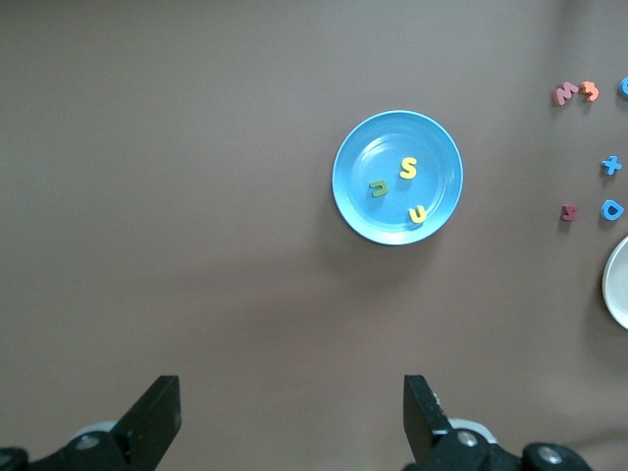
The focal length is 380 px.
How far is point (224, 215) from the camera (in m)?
0.575
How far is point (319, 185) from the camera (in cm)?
57.9
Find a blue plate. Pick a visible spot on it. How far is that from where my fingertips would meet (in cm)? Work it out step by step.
Where the fingertips would meet: at (293, 383), depth ≈ 16.4 cm
Blue plate: at (369, 148), depth ≈ 56.8 cm
Ahead = object depth − fingertip depth = 56.8 − 16.4 = 40.4 cm
Right of the fingertips ≈ 8.9 cm
Down from the fingertips ≈ -19.8 cm
Total distance = √(ahead² + right² + down²) = √(40.4² + 8.9² + (-19.8)²) = 45.9 cm
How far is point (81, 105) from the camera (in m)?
0.535
